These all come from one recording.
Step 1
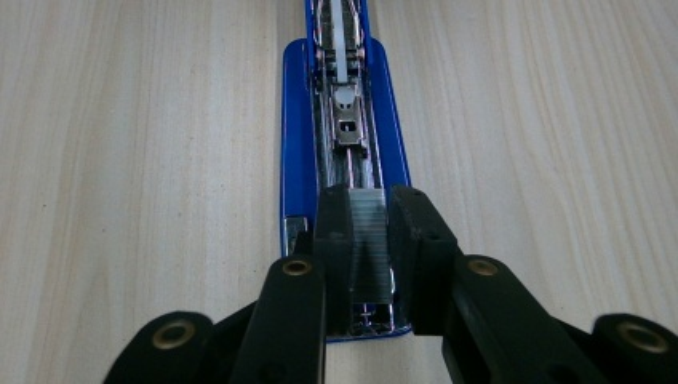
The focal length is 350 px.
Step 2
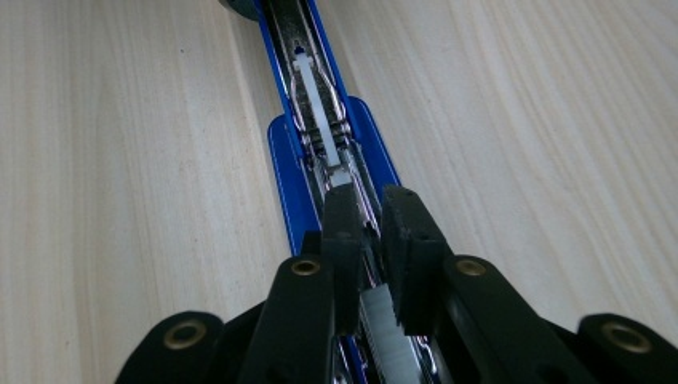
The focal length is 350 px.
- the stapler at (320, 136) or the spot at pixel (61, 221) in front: The stapler at (320, 136)
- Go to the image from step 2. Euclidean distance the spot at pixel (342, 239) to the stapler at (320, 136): 66mm
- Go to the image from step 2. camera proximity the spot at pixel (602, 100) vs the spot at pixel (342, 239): The spot at pixel (342, 239)
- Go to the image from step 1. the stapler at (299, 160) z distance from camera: 145mm
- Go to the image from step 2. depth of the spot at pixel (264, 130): 167mm
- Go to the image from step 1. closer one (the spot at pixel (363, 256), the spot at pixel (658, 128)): The spot at pixel (363, 256)
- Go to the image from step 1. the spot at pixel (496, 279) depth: 69mm
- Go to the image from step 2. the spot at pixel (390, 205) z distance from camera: 90mm
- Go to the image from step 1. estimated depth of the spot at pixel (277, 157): 157mm
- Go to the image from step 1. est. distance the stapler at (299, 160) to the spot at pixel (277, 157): 17mm
